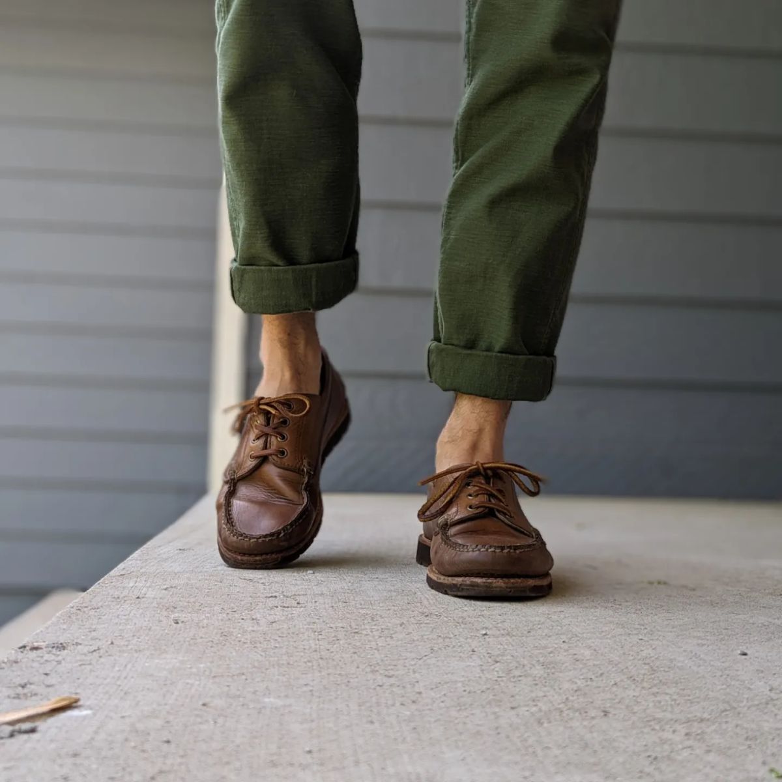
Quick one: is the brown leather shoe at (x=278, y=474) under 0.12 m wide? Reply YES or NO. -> YES
